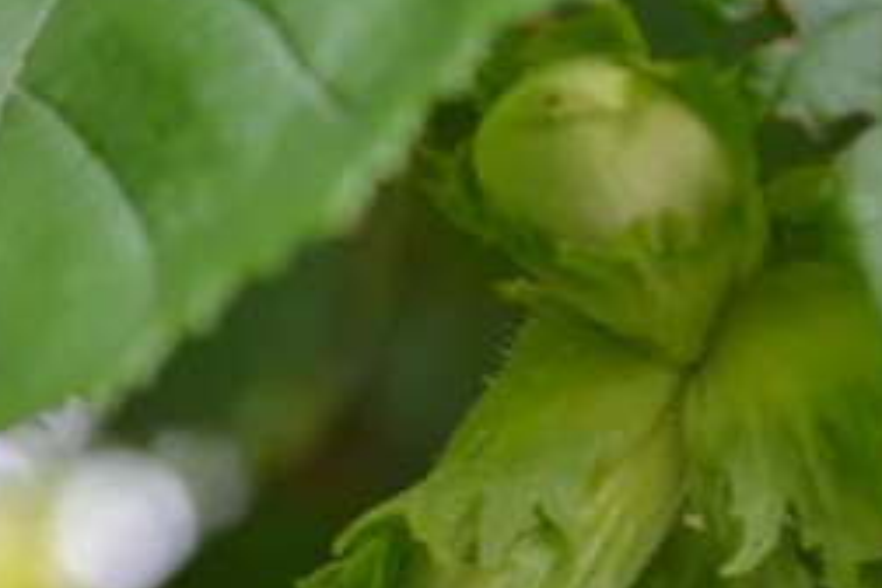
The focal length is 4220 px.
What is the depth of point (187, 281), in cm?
21.5
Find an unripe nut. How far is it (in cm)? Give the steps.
Location: (596, 152)
Endpoints: (477, 141), (729, 162)
Apparent size = sqrt((729 - 477)**2 + (162 - 141)**2) = 253 px
Physical size ~ 1.5 cm
Distance from the camera = focal length * physical size / apparent size = 4220 * 1.5 / 253 = 25.0 cm
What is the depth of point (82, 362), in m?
0.216
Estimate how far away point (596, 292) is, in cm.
25.1
